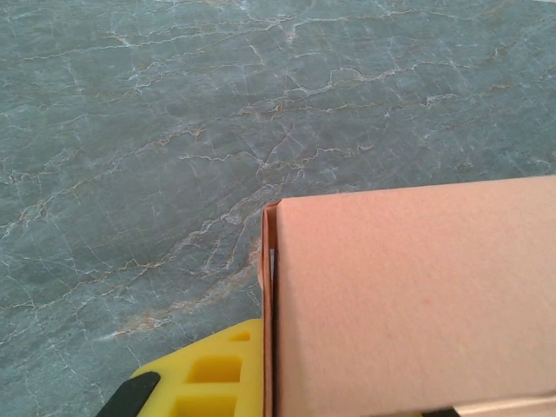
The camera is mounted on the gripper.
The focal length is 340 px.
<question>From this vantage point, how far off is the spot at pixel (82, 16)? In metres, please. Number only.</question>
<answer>0.261</answer>
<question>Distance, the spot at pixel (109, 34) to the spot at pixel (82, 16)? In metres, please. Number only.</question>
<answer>0.026</answer>
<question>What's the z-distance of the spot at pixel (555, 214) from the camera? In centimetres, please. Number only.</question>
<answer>6.6</answer>
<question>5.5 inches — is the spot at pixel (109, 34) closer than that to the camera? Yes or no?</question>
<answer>No</answer>
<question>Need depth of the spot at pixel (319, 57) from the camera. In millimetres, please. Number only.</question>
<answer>299</answer>
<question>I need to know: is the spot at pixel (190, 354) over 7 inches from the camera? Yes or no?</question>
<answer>No</answer>
